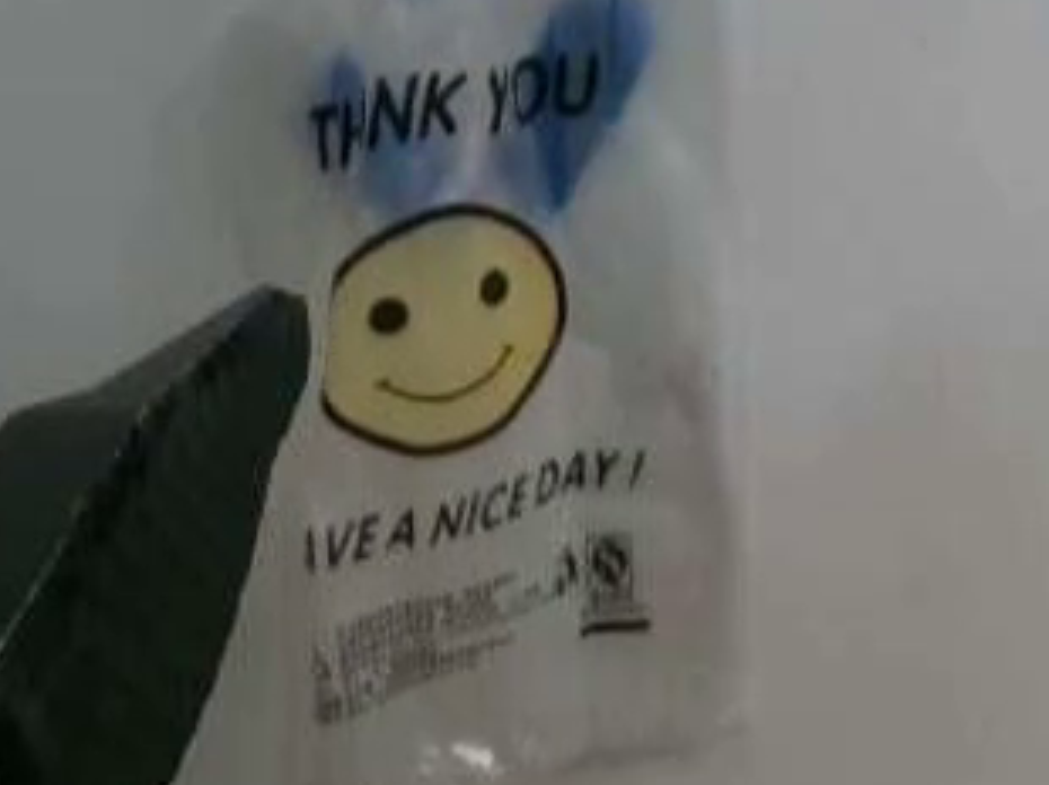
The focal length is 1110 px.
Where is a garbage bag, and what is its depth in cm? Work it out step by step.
Location: (482, 397)
Edge pixels: (239, 165), (722, 159)
Span in the image = √((722 - 239)² + (165 - 159)²) = 483 px
Actual span ≈ 24.5 cm
Depth = focal length · actual span / span in the image = 1110 · 24.5 / 483 = 56.3 cm
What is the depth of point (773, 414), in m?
0.561
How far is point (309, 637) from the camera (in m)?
0.613
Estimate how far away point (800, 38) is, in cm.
52.4
